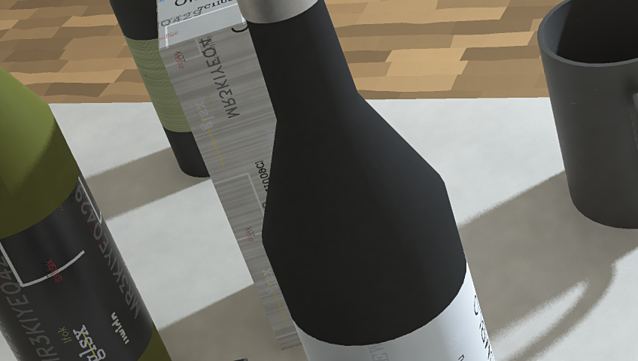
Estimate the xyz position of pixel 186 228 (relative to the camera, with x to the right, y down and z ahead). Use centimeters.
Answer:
(-8.8, 3.2, 86.3)

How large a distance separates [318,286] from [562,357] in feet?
0.763

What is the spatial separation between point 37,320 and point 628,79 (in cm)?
33.3

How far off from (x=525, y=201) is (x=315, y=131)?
1.126ft

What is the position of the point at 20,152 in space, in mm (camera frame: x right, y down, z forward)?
(-144, -14, 620)

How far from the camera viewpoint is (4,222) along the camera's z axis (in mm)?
630

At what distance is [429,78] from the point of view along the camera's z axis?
215.0cm

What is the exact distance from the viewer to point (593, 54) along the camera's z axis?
2.504ft

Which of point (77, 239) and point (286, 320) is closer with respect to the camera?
point (77, 239)

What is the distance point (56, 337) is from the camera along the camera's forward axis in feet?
2.207

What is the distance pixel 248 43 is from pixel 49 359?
202mm

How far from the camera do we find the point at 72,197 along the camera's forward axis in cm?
65.1

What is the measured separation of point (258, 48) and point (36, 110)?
0.699ft

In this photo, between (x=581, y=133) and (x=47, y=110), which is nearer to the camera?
(x=47, y=110)

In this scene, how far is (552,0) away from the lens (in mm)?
2240

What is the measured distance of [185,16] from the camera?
0.643 m

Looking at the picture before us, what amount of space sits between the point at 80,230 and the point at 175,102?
0.745ft

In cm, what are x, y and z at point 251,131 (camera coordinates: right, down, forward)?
(-3.4, -2.5, 65.5)

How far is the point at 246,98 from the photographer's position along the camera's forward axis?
0.643 meters

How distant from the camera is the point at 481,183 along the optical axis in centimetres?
81.2
